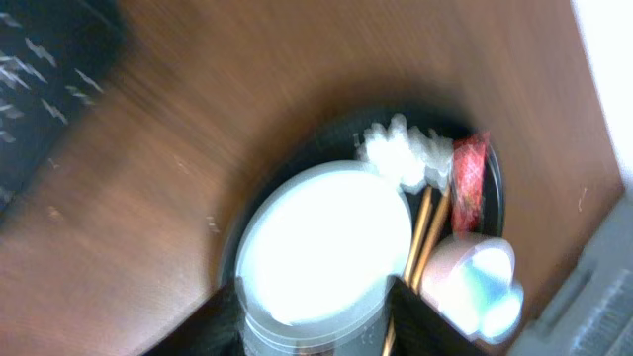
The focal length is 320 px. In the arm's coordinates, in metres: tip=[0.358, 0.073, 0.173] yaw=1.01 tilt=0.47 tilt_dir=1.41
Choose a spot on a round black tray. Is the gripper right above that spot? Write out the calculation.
Round black tray: pixel (330, 146)
Where the gripper would land: (219, 161)
Gap right in the picture: about 0.099 m
Gap up in the picture: about 0.006 m
Picture right, in the arm's axes = (cos(yaw), sin(yaw)) = (cos(1.01), sin(1.01)) = (0.532, 0.847)
Picture up, in the arm's axes = (-sin(yaw), cos(yaw)) = (-0.847, 0.532)
Move = gap right * picture right + gap up * picture up = 0.099 * (0.532, 0.847) + 0.006 * (-0.847, 0.532) = (0.048, 0.087) m
Target = tip + move = (0.358, 0.073) + (0.048, 0.087) = (0.406, 0.160) m
Distance to move = sqrt(0.048^2 + 0.087^2) = 0.099 m
Lined up (within 0.02 m)? 0.099 >= 0.02, so no
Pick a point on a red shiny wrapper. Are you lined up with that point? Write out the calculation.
Red shiny wrapper: pixel (469, 154)
Where the gripper would land: (219, 161)
Gap right in the picture: about 0.248 m
Gap up in the picture: about -0.007 m, ignoring height (the point only appears above the landing spot because of the viewpoint)
Picture right, in the arm's axes = (cos(yaw), sin(yaw)) = (cos(1.01), sin(1.01)) = (0.532, 0.847)
Picture up, in the arm's axes = (-sin(yaw), cos(yaw)) = (-0.847, 0.532)
Move = gap right * picture right + gap up * picture up = 0.248 * (0.532, 0.847) + (-0.007) * (-0.847, 0.532) = (0.138, 0.206) m
Target = tip + move = (0.358, 0.073) + (0.138, 0.206) = (0.496, 0.279) m
Distance to move = sqrt(0.138^2 + 0.206^2) = 0.248 m
Lined up (within 0.02 m)? 0.248 >= 0.02, so no
